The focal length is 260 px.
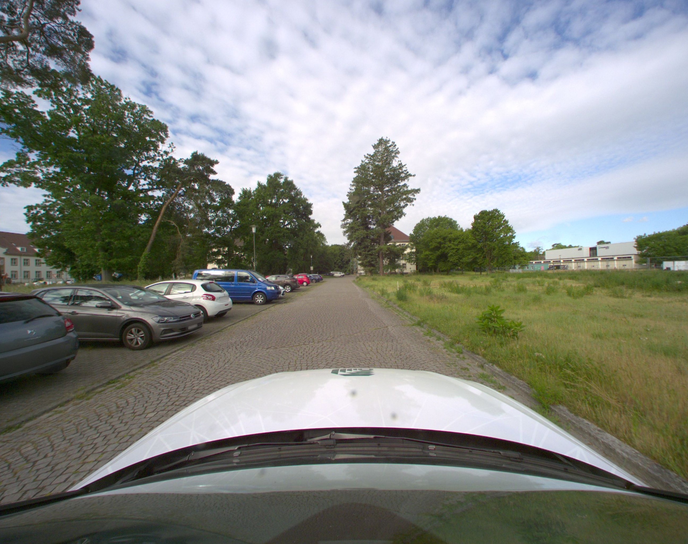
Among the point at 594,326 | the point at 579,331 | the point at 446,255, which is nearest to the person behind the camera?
the point at 579,331

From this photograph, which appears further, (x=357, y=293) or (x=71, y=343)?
(x=357, y=293)

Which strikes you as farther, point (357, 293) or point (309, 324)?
point (357, 293)

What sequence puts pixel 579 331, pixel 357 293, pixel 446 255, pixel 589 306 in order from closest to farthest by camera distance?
pixel 579 331 < pixel 589 306 < pixel 357 293 < pixel 446 255

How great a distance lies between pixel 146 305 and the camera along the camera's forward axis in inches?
238

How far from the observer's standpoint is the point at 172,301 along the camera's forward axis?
6.99m

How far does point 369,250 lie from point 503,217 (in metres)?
25.2

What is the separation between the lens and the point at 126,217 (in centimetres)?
4067

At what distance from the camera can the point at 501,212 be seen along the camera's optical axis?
44.0 meters

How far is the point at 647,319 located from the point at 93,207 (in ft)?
149

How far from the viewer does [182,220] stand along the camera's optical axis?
1511 inches

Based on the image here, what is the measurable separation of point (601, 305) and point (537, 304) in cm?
184

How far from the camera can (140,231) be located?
1377 inches

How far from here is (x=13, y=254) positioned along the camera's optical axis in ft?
249

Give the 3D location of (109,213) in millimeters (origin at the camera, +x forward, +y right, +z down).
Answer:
(33241, -30868, -7227)

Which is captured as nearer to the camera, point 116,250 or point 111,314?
point 111,314

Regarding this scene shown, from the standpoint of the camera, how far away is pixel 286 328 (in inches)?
284

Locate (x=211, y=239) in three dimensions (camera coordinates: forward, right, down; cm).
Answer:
(4719, -2516, -566)

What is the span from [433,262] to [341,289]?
42.2 meters

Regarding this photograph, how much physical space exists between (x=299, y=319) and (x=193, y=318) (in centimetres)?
305

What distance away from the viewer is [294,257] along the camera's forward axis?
209 ft

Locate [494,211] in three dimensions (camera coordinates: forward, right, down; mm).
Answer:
(43587, 24747, -9910)

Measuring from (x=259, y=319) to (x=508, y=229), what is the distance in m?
43.8
